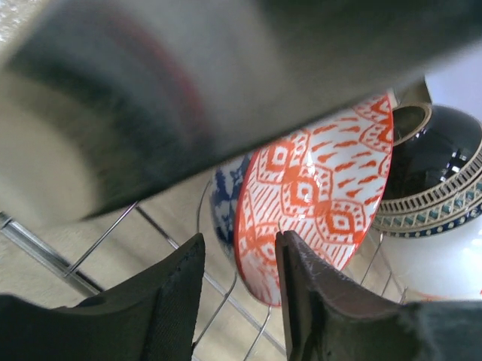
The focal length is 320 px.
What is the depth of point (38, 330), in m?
0.038
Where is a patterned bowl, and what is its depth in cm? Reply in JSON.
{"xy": [449, 172], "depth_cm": 20.2}
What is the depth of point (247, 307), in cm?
25.1
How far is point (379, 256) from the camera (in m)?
0.385
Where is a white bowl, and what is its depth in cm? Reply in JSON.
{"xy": [447, 263], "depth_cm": 24.5}
